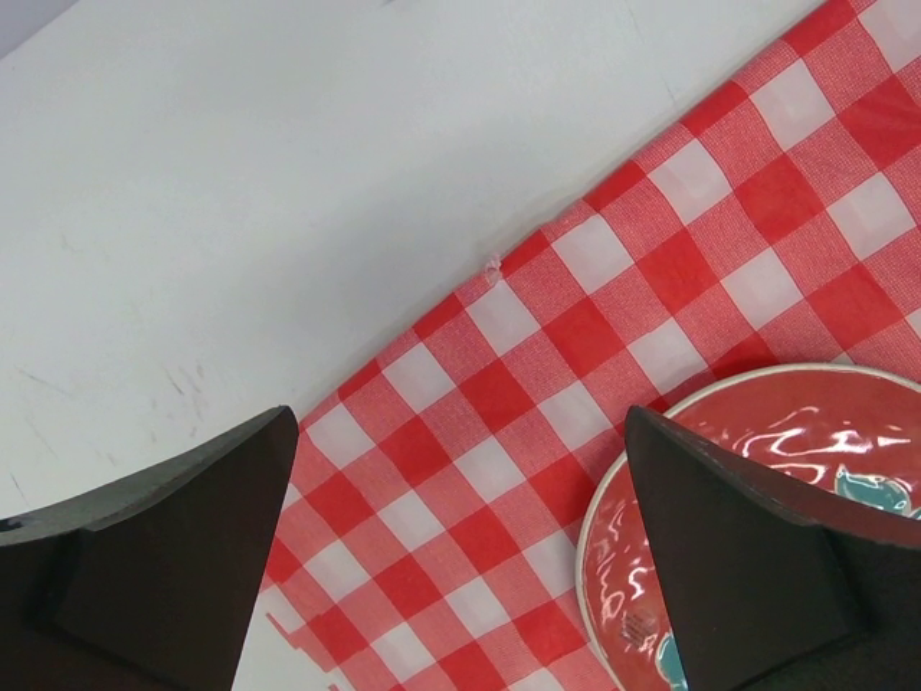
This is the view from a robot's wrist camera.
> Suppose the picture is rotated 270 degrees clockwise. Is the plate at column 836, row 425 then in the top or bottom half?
Top.
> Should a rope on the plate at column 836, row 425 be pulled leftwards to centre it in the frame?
Yes.
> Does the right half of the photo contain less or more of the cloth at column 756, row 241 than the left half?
More.
